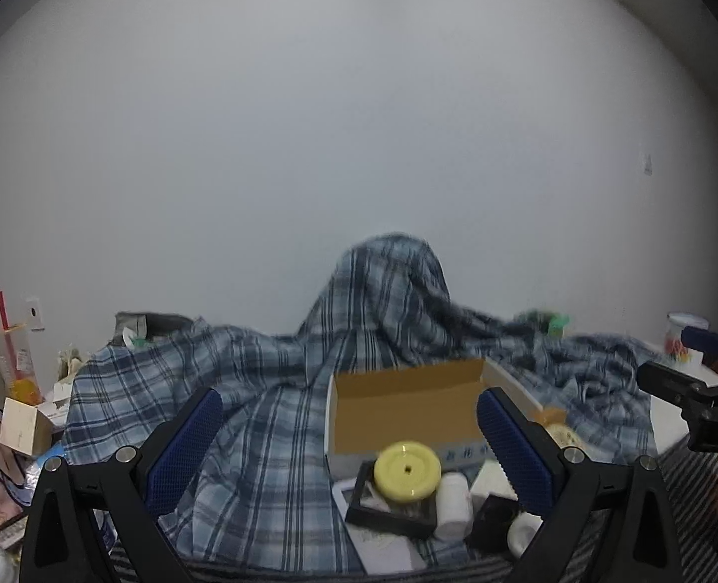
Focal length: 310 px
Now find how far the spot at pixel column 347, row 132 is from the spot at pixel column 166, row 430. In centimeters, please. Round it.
62 centimeters
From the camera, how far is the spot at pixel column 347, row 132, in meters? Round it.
0.57 meters
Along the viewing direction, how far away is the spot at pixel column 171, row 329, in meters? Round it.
0.51 meters
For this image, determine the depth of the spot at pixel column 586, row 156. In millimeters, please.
658 millimeters
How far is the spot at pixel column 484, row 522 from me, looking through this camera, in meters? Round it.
0.16 meters
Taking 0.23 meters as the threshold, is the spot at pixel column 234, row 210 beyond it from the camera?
Yes
